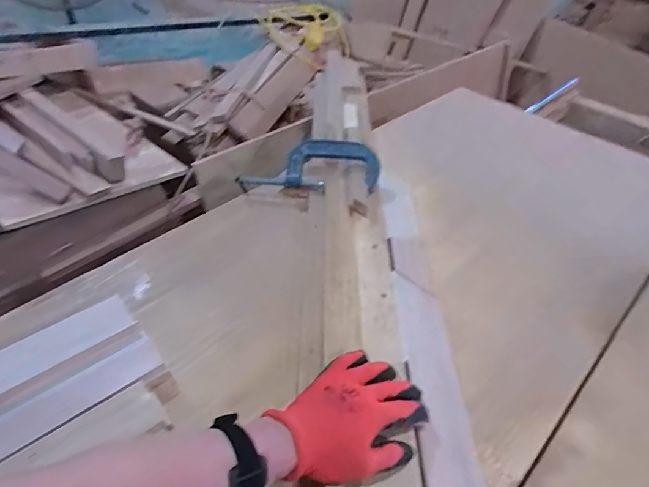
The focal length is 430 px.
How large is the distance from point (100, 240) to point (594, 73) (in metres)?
2.232

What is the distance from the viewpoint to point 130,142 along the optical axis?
112.5 cm

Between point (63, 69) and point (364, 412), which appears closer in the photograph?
point (364, 412)

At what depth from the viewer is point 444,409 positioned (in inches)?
20.14

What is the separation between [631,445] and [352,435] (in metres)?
0.359

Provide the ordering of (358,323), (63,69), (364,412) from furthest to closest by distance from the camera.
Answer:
(63,69)
(358,323)
(364,412)

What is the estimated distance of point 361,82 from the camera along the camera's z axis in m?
1.171

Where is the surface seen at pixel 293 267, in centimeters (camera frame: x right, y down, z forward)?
(-4.7, 3.6, 65.1)

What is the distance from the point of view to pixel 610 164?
970 millimetres

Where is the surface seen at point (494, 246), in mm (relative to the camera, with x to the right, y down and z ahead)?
(304, 6, 769)

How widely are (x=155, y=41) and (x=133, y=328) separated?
133.9 cm

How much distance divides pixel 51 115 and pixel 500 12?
7.024ft

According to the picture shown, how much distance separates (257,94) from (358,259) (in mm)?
983

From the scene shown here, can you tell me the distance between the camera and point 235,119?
1.284 metres

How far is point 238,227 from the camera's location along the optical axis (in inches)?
30.12

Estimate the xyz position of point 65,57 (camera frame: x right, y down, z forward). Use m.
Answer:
(-0.754, -0.542, 1.251)

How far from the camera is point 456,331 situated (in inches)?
23.96

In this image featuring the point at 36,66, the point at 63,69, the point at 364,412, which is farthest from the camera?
the point at 63,69

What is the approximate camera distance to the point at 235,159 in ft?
3.860

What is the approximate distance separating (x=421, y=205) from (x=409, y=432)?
1.494 feet

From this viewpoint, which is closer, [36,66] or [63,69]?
[36,66]

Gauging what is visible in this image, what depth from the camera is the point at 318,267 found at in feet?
2.094

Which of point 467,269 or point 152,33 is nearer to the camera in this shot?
point 467,269
